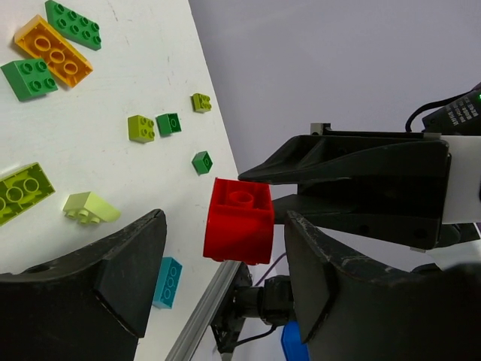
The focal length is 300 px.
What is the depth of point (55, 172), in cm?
30.2
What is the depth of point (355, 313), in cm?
6.0
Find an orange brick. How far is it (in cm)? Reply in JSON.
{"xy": [37, 37], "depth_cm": 27.9}
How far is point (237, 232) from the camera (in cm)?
14.0
